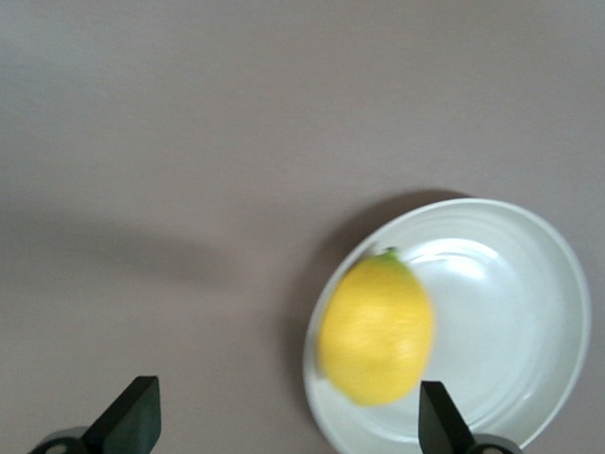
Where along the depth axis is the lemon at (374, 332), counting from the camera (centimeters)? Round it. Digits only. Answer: 23
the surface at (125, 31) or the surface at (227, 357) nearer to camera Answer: surface at (125, 31)
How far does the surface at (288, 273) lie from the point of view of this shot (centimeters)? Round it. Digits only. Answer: 27
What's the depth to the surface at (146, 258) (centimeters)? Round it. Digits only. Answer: 25
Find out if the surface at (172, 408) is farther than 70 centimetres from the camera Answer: no
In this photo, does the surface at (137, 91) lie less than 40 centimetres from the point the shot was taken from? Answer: yes
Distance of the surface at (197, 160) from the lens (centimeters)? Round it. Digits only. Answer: 25
